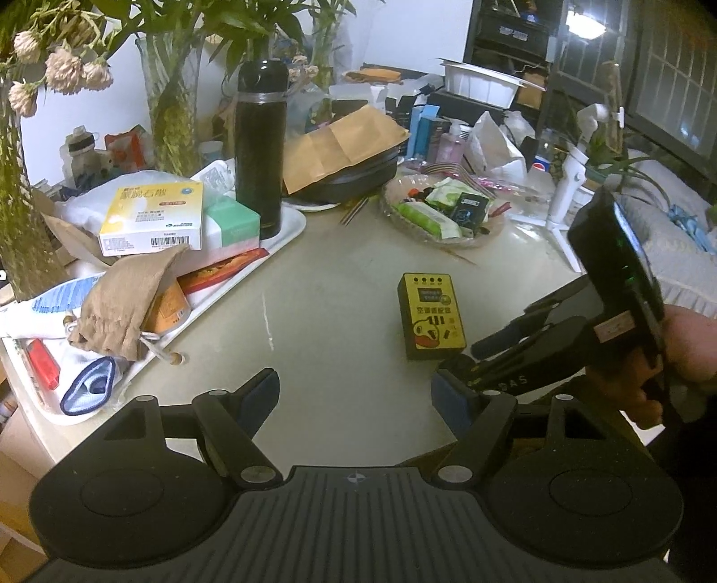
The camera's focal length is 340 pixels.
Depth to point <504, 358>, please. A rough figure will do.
21 cm.
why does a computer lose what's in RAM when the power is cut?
Ordinary RAM is volatile, so it needs constant power to keep its data.
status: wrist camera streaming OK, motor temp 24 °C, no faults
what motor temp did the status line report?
24 °C
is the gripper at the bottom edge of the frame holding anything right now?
No, its jaws are open with nothing between them.
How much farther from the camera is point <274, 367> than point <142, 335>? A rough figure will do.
6 cm.
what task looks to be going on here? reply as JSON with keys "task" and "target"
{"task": "reaching a handheld gripper toward an item on the table, likely to pick it up", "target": "small yellow and black box"}
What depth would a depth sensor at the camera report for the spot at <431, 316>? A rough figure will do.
32 cm.
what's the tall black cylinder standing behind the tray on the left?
It looks like a black insulated bottle or thermos.
